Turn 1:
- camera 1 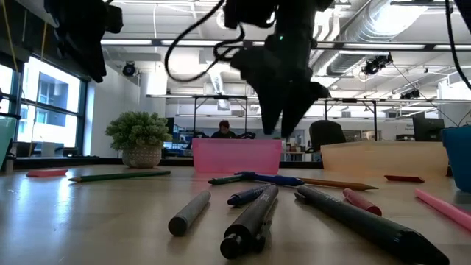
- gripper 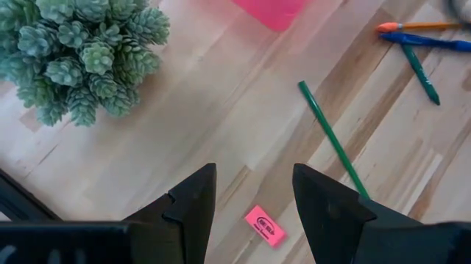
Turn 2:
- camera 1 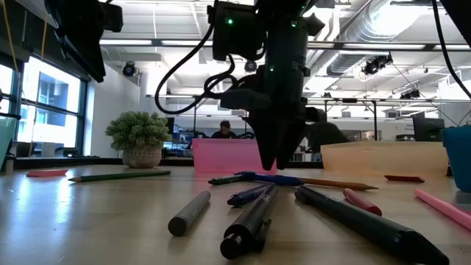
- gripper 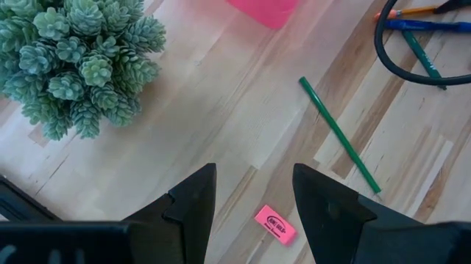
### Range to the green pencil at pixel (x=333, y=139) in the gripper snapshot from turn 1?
286mm

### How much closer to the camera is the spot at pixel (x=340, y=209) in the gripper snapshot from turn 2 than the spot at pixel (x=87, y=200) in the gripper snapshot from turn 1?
195mm

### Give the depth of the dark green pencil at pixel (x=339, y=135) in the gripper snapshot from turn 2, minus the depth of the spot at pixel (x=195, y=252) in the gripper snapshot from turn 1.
210mm

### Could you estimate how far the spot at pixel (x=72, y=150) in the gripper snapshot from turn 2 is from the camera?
276mm

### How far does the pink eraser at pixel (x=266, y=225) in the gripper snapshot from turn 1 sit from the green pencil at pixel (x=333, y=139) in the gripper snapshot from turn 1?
128mm

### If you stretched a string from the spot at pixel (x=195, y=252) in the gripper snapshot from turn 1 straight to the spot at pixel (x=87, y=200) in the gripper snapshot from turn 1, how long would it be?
248mm

